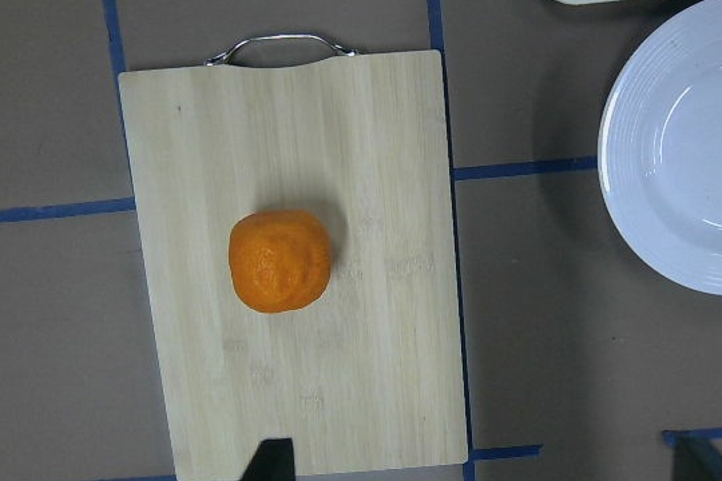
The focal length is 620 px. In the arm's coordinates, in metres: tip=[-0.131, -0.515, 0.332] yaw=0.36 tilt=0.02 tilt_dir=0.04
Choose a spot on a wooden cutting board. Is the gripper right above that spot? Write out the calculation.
Wooden cutting board: at (353, 374)
Going straight down, the gripper lands at: (441, 254)
Error right in the image ≈ -0.072 m
Error up in the image ≈ -0.098 m
Image right, in the arm's axes = (cos(yaw), sin(yaw)) = (cos(0.36), sin(0.36)) = (0.936, 0.352)
Image up, in the arm's axes = (-sin(yaw), cos(yaw)) = (-0.352, 0.936)
Move = error right × image right + error up × image up = -0.072 × (0.936, 0.352) + (-0.098) × (-0.352, 0.936) = (-0.033, -0.117) m
Goal = tip + move = (-0.131, -0.515) + (-0.033, -0.117) = (-0.164, -0.632) m
Length of the move = √((-0.033)² + (-0.117)²) = 0.122 m
Lined up (within 0.02 m)? 0.122 ≥ 0.02, so no
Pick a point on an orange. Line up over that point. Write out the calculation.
Orange: at (280, 251)
Going straight down, the gripper lands at: (441, 254)
Error right in the image ≈ -0.110 m
Error up in the image ≈ 0.015 m
Image right, in the arm's axes = (cos(yaw), sin(yaw)) = (cos(0.36), sin(0.36)) = (0.936, 0.352)
Image up, in the arm's axes = (-sin(yaw), cos(yaw)) = (-0.352, 0.936)
Move = error right × image right + error up × image up = -0.110 × (0.936, 0.352) + 0.015 × (-0.352, 0.936) = (-0.108, -0.025) m
Goal = tip + move = (-0.131, -0.515) + (-0.108, -0.025) = (-0.239, -0.540) m
Length of the move = √((-0.108)² + (-0.025)²) = 0.111 m
Lined up before moving (within 0.02 m)? 0.111 ≥ 0.02, so no
